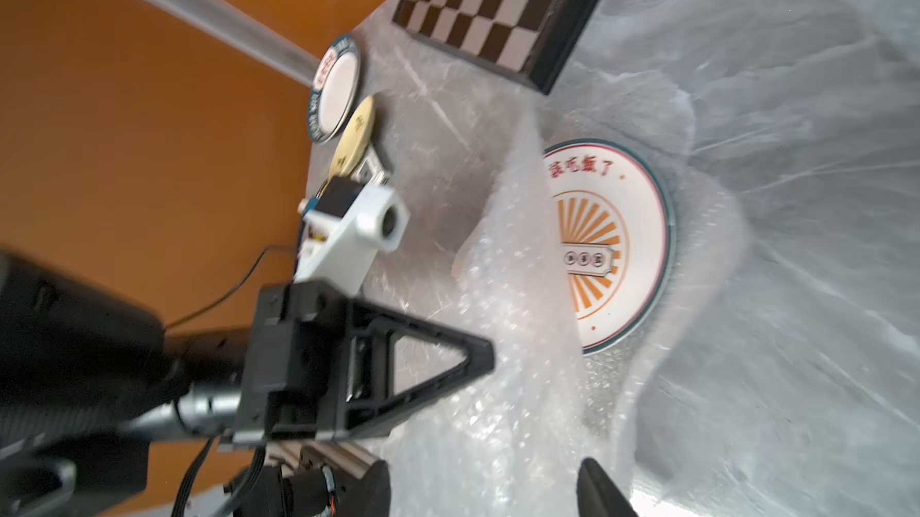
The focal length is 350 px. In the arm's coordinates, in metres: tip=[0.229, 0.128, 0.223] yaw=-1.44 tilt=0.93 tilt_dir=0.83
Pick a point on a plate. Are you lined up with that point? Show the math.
Plate: at (609, 196)
Where the gripper would land, going straight down: (679, 402)
Error right in the picture: about -0.040 m
Error up in the picture: about 0.161 m
Picture right, in the arm's axes = (cos(yaw), sin(yaw)) = (cos(-1.44), sin(-1.44)) = (0.130, -0.991)
Picture up, in the arm's axes = (-sin(yaw), cos(yaw)) = (0.991, 0.130)
Move = error right * picture right + error up * picture up = -0.040 * (0.130, -0.991) + 0.161 * (0.991, 0.130) = (0.154, 0.061) m
New position = tip + move = (0.229, 0.128) + (0.154, 0.061) = (0.383, 0.189) m
Length of the move = sqrt(0.154^2 + 0.061^2) = 0.166 m
Lined up (within 0.02 m)? 0.166 >= 0.02, so no
